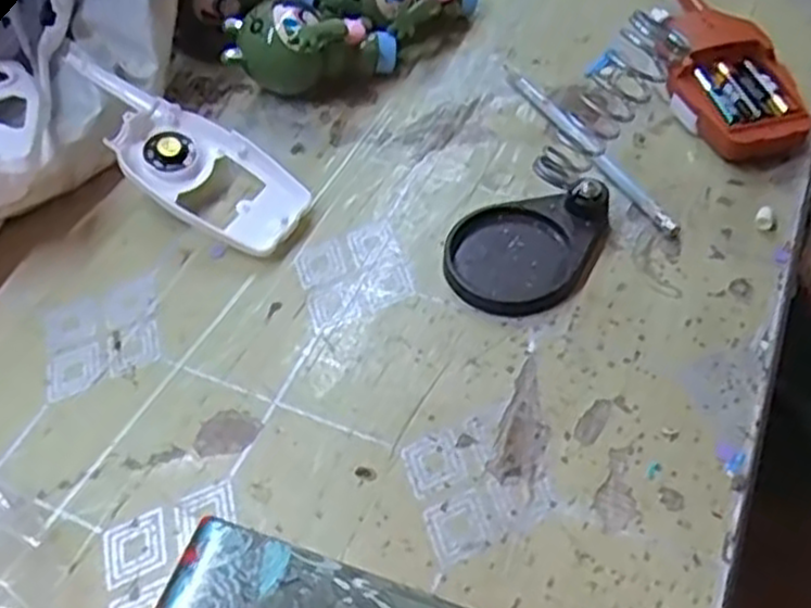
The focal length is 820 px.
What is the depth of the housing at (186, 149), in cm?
45.6
